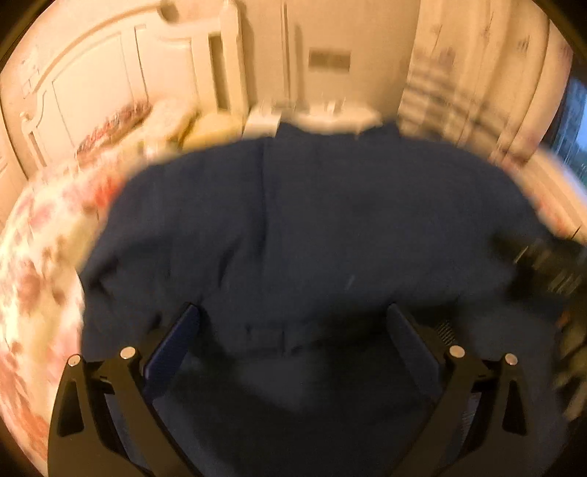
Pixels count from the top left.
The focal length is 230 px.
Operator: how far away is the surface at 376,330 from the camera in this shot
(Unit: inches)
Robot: Depth: 4 in.
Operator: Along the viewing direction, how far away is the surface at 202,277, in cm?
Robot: Somewhere near 11 cm.
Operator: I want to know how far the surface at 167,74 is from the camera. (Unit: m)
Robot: Close to 0.60 m.
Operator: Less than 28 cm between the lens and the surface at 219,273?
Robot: yes
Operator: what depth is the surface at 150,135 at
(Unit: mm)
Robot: Around 556 mm.
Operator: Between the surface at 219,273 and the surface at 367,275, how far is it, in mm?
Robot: Roughly 76 mm in a straight line.
